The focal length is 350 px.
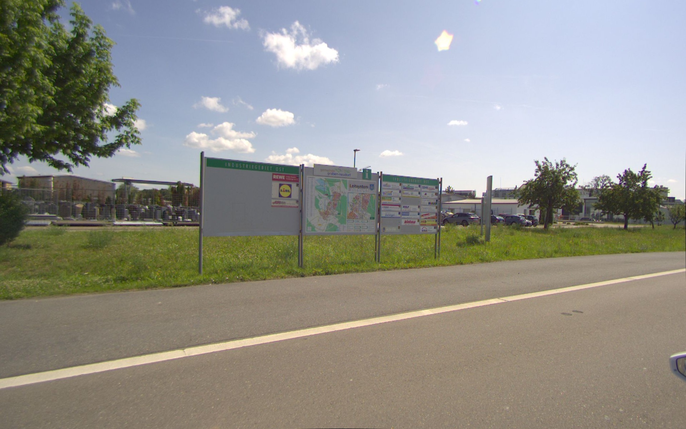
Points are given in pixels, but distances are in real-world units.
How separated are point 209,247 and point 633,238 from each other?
24.8m

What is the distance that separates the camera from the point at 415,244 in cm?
1359

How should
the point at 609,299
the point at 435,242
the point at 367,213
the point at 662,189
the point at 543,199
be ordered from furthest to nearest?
1. the point at 662,189
2. the point at 543,199
3. the point at 435,242
4. the point at 367,213
5. the point at 609,299

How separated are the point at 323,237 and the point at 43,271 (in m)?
8.04

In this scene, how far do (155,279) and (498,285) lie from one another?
7.35 m

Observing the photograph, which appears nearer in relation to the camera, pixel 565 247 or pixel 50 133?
pixel 50 133

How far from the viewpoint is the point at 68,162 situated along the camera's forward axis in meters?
8.99

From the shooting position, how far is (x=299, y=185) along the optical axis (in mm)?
9499

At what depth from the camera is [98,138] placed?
9.16m

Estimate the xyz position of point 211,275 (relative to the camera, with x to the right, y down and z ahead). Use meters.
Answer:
(-3.02, 1.27, 7.93)

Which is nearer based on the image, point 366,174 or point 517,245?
point 366,174

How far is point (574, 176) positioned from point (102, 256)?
98.4 ft

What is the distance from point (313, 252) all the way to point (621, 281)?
8089mm

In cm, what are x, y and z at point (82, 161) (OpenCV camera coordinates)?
(-694, -141, 927)

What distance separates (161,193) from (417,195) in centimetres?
5679

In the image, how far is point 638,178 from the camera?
117 ft

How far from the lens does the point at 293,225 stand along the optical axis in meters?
9.54

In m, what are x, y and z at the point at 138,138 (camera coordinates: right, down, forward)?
(-5.90, -2.15, 10.00)

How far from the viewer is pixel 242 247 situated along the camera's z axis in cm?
1058

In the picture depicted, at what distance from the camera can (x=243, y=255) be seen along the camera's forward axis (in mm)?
9923

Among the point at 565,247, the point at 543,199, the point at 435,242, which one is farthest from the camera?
the point at 543,199

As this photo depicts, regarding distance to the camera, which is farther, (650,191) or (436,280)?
(650,191)

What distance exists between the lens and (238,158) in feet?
28.4
